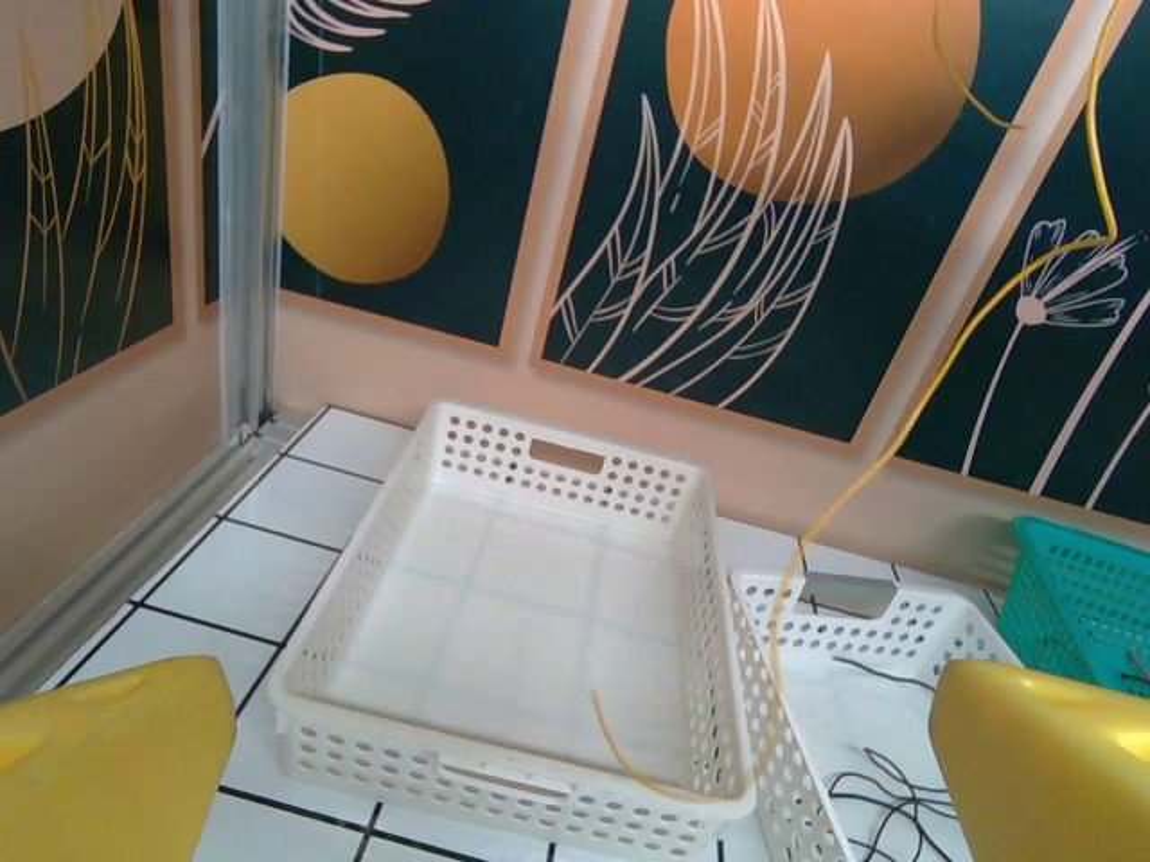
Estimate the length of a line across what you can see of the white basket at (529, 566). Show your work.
Physical size: about 25.1 cm
Edge pixels: (328, 581), (735, 679)
Size in pixels = sqrt((735 - 328)^2 + (679 - 581)^2) = 419 px
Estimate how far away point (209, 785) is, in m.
0.090
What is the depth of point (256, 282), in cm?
65.3
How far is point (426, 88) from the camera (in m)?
0.576
